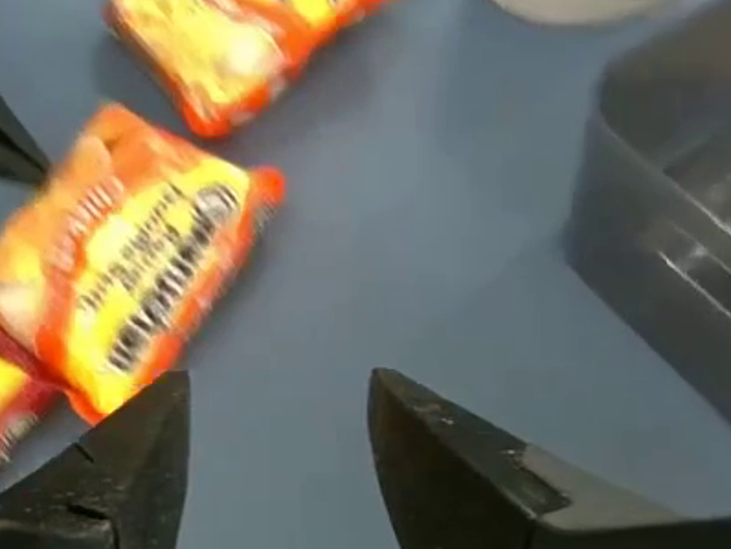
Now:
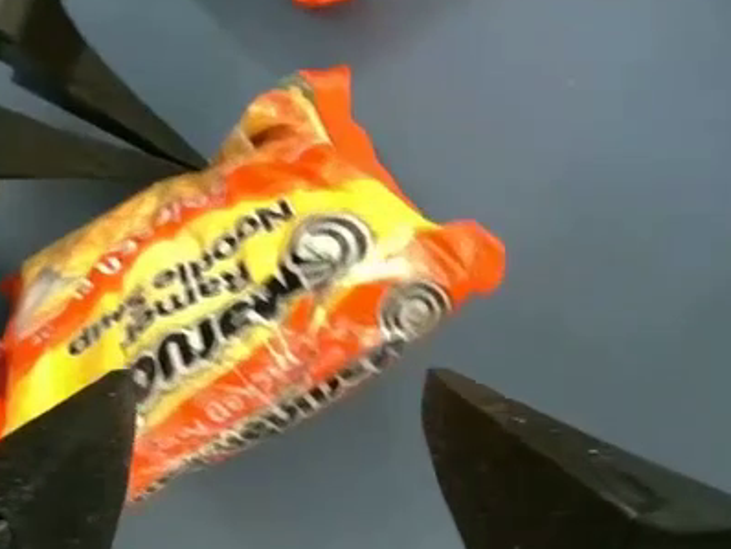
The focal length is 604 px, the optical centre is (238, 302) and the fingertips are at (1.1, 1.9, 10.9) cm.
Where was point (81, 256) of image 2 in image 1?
[29, 266]
